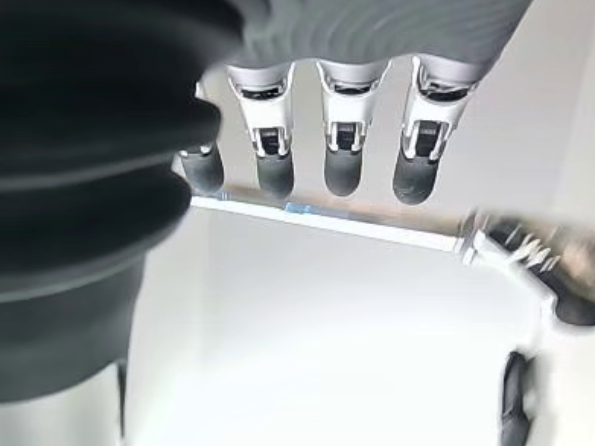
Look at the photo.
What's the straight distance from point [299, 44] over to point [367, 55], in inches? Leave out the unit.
0.6

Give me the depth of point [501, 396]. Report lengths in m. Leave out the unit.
0.740

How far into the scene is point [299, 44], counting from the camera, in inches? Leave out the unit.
3.6

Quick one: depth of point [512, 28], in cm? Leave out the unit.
9.1

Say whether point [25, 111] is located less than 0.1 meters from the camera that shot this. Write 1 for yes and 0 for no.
1

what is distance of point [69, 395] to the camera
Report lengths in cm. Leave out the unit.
6.1

